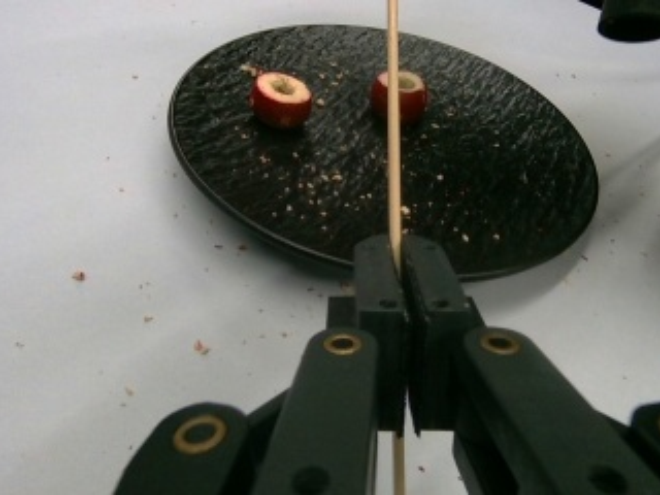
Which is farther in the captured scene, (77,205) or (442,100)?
(442,100)

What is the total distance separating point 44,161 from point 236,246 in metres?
0.10

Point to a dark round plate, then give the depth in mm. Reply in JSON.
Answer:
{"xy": [500, 194], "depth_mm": 209}

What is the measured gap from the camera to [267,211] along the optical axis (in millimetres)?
171

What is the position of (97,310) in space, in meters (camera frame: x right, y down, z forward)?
(-0.080, 0.022, 0.157)

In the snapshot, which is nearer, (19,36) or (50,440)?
(50,440)

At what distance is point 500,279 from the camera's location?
18.8 cm

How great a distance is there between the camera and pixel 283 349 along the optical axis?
0.508ft

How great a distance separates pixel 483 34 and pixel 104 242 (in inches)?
13.59

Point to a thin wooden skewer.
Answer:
(392,145)

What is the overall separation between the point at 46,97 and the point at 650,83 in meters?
0.42

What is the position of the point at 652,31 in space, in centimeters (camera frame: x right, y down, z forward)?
(11.1, -7.4, 14.8)

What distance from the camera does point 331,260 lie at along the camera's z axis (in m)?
0.15

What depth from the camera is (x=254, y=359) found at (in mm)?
151

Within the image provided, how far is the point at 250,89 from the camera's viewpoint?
0.24m

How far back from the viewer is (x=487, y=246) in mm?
177

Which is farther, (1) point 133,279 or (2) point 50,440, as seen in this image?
(1) point 133,279

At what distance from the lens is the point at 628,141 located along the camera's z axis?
28.3 centimetres
